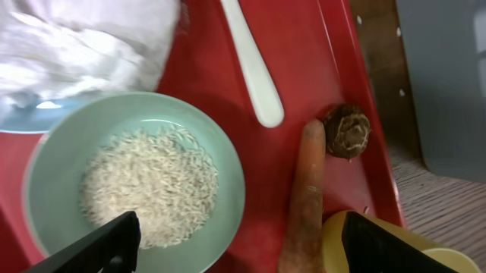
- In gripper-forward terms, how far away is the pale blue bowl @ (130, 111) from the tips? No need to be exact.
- Roughly 3 inches.
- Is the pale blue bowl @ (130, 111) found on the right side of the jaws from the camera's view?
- no
